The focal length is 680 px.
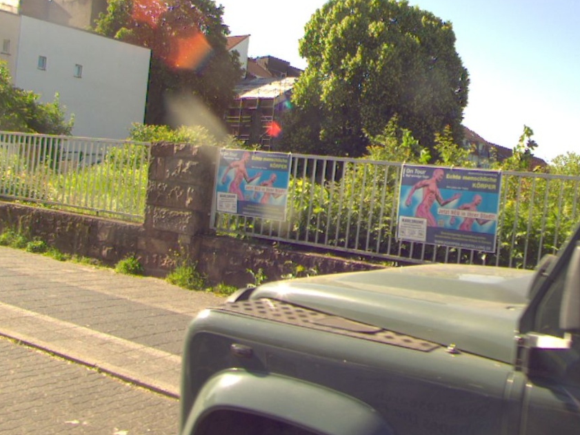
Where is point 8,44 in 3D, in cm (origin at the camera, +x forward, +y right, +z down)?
(5715, -2227, -1333)

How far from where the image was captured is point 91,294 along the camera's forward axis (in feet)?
26.8

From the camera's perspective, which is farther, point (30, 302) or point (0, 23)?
point (0, 23)

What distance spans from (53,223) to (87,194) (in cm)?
70

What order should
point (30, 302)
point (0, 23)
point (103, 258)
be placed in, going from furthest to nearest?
1. point (0, 23)
2. point (103, 258)
3. point (30, 302)

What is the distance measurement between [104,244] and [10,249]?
6.72 ft

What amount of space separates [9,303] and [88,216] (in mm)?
4066

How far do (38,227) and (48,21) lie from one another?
57.5 m

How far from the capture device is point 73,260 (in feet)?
35.4

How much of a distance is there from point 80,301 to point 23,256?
3563mm

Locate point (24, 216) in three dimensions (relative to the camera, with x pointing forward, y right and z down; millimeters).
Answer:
(11633, -4291, -10)

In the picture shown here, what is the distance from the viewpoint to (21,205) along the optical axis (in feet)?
40.1

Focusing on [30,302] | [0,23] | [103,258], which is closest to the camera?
[30,302]

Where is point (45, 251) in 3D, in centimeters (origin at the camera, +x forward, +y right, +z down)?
(1116, -380, 52)

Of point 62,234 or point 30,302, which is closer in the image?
point 30,302

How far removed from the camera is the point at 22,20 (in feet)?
188

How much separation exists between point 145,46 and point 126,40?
42.2 ft

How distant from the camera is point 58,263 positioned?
10.5m

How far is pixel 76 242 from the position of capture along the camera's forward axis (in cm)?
1082

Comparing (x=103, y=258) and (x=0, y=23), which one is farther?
(x=0, y=23)

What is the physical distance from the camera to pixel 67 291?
828 cm

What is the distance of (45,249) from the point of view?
36.7 ft

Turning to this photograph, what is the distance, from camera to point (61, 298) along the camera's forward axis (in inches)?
307
